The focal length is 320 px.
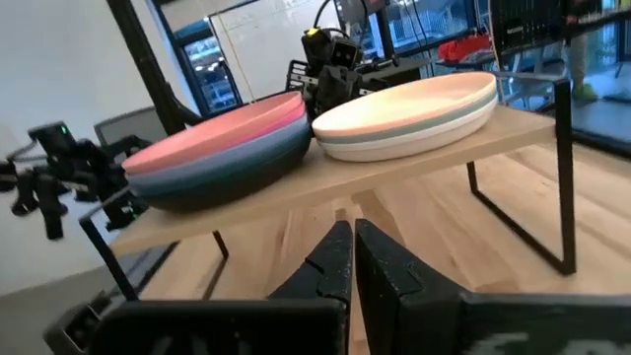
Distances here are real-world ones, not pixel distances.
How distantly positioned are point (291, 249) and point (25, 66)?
10.116 feet

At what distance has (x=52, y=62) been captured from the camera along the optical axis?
253.1 centimetres

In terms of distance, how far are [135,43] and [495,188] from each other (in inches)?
29.52

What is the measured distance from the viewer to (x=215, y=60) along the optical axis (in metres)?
3.53

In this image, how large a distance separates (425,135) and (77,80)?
3.29m

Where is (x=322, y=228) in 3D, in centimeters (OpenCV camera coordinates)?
(0.0, 8.2, 51.6)

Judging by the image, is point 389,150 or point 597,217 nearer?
point 389,150

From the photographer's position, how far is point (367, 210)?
0.53 meters

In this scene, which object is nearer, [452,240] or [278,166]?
[278,166]

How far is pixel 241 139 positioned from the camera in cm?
26.7

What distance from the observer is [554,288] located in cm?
28.6

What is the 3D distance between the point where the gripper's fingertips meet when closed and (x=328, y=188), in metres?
0.16

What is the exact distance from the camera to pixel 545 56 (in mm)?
3060

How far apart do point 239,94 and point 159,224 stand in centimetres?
348.2

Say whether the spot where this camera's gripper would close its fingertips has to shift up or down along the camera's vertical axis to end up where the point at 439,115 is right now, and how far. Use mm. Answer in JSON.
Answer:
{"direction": "up", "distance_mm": 67}

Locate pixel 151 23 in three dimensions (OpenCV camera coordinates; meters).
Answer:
(-1.811, -1.625, 3.351)

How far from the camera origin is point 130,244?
0.29 m

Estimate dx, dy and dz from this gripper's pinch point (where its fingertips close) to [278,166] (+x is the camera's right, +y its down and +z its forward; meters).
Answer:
(-0.051, -0.029, 0.188)

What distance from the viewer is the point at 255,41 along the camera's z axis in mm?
3359

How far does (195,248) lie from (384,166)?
44.1cm

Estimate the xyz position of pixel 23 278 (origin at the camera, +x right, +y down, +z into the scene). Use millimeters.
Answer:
(-2640, 891, 2797)

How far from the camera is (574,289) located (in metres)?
0.28

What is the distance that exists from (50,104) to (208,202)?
3115 mm

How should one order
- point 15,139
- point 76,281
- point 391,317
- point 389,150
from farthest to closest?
point 76,281, point 15,139, point 389,150, point 391,317

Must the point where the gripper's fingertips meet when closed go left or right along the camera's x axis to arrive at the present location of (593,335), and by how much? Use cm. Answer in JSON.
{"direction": "right", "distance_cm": 2.0}

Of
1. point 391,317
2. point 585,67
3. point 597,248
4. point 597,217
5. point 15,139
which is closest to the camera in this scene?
point 391,317

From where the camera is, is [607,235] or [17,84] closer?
[607,235]
